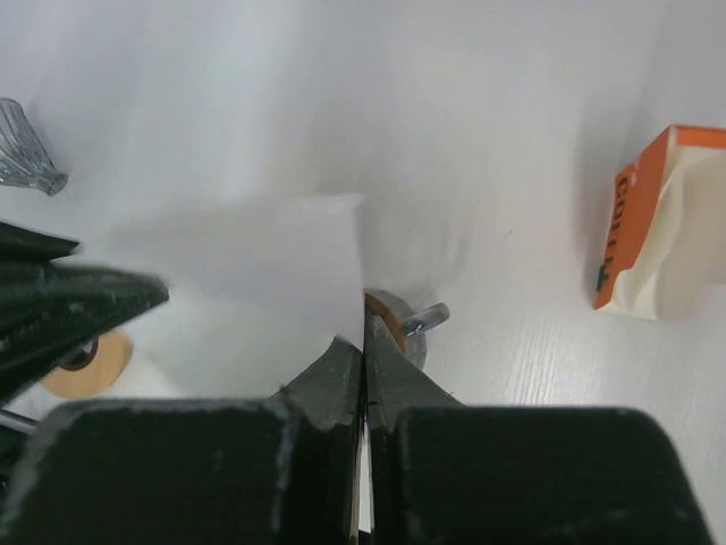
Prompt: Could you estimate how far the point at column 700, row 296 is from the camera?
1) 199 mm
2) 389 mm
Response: 2

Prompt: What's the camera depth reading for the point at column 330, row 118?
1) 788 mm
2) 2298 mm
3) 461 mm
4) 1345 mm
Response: 3

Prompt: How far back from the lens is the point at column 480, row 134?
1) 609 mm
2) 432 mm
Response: 2

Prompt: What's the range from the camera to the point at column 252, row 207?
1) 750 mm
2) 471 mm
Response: 2

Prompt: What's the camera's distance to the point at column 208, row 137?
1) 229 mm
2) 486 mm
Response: 2

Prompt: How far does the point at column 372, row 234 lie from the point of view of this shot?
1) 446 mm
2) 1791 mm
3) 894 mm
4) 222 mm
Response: 1

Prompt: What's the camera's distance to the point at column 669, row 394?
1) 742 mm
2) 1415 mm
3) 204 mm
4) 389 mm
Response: 4

